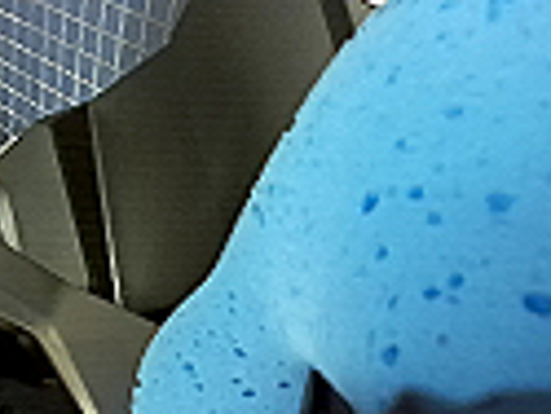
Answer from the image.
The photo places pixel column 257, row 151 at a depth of 26.4 centimetres.
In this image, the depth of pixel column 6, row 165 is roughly 44.4 centimetres.
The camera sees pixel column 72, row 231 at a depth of 39.7 centimetres.
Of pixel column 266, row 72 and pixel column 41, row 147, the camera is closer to pixel column 266, row 72.
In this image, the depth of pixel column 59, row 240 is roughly 40.9 centimetres.
